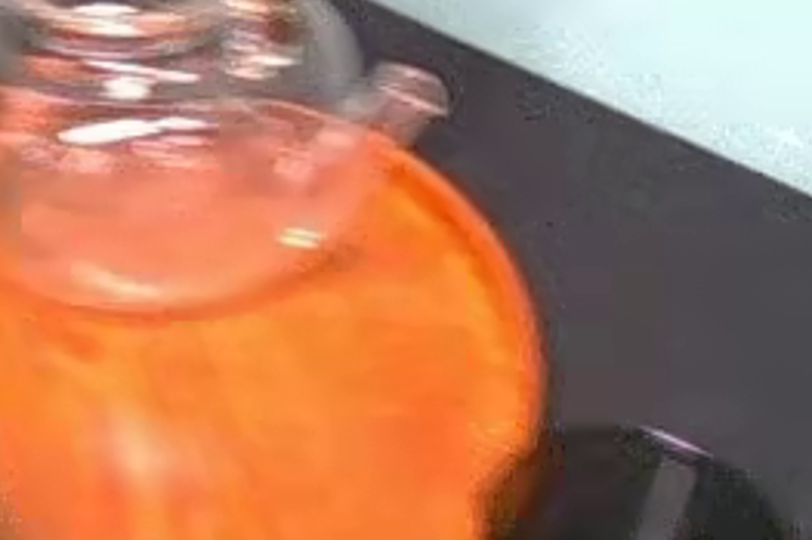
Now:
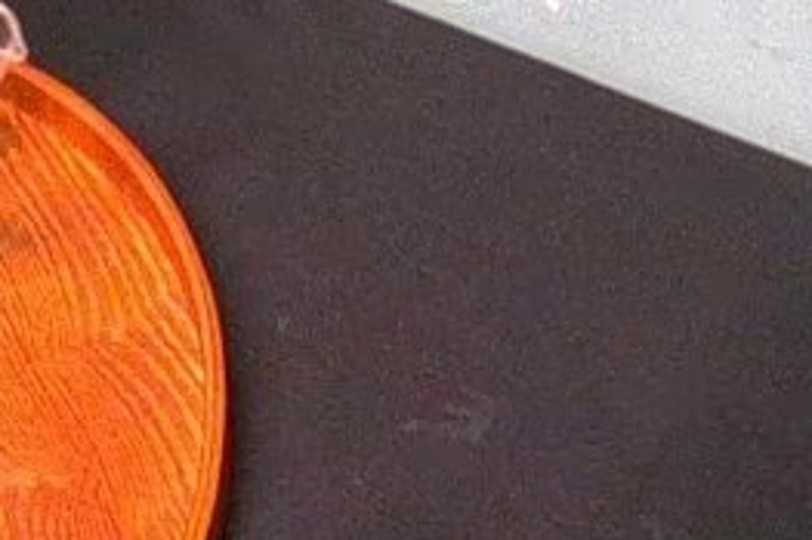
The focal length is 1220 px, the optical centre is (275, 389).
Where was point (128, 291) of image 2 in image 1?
[451, 298]
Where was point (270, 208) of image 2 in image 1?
[556, 260]
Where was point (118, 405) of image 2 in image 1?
[446, 372]
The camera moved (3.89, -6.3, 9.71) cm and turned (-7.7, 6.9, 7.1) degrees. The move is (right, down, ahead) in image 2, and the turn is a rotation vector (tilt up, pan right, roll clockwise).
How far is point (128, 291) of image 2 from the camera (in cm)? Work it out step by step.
Match in image 1: (451, 298)
Lens distortion: small
Without the rotation = (451, 298) rotated by (7.7, -6.9, -7.1) degrees = (282, 120)
Disparity in y = 120 - 291 = -171 px
Pixels from centre = 120 - 389 = -269 px
Depth = (focal length · move down - pixels from centre · move ahead) / disparity = (1220 · (-6.3) - (-269) · 9.71) / (-171) = (-7686 - (-2611.99)) / (-171) = -5074.01 / (-171) = 29.7 cm
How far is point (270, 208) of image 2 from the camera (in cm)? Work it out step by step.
Match in image 1: (556, 260)
Lens distortion: small
Without the rotation = (556, 260) rotated by (7.7, -6.9, -7.1) degrees = (382, 70)
Disparity in y = 70 - 208 = -138 px
Pixels from centre = 70 - 389 = -319 px
Depth = (focal length · move down - pixels from centre · move ahead) / disparity = (1220 · (-6.3) - (-319) · 9.71) / (-138) = (-7686 - (-3097.49)) / (-138) = -4588.51 / (-138) = 33.3 cm
